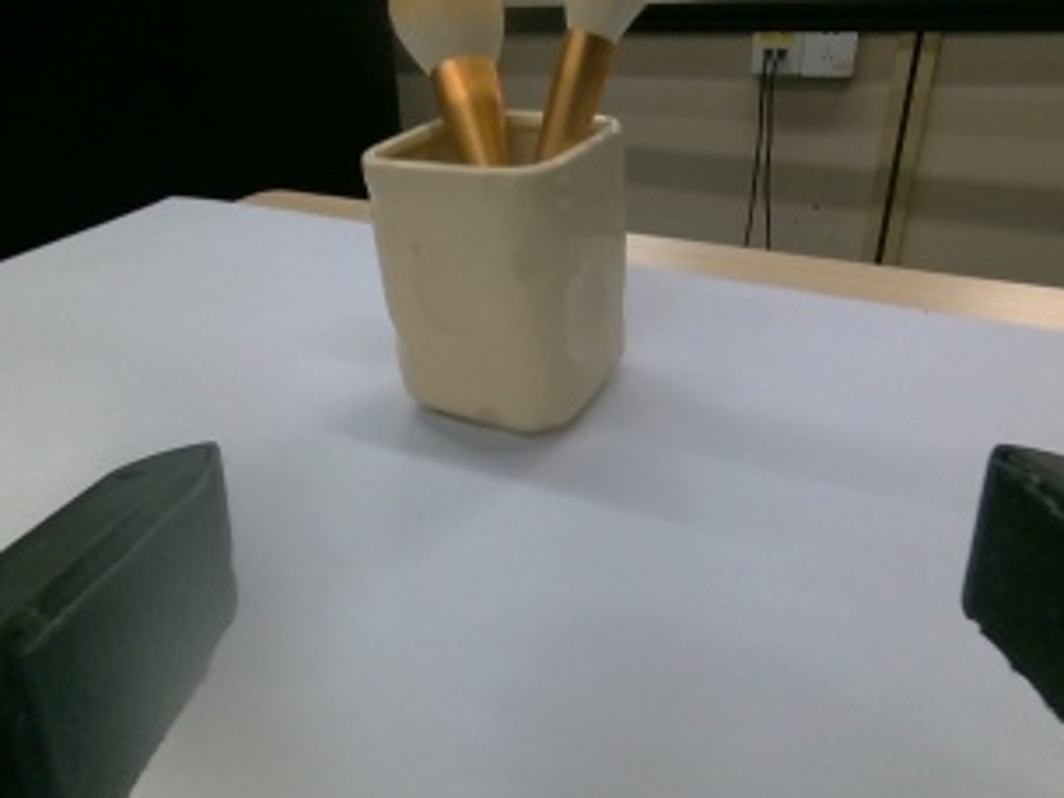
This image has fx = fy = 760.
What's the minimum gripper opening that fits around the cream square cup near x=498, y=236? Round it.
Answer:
0.10 meters.
